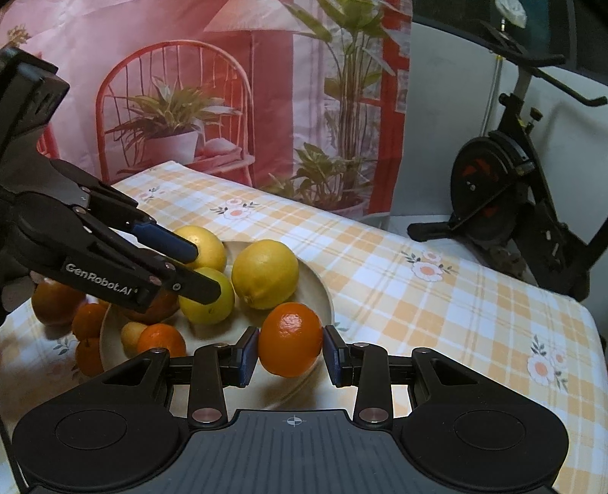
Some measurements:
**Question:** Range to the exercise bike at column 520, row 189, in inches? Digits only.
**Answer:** 29.3

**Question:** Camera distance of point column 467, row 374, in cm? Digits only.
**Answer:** 6.8

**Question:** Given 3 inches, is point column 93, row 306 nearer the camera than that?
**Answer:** No

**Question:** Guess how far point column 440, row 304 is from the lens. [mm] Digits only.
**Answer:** 251

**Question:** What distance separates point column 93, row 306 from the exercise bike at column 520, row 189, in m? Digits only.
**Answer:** 1.183

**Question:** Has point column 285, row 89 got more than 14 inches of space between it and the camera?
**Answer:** Yes

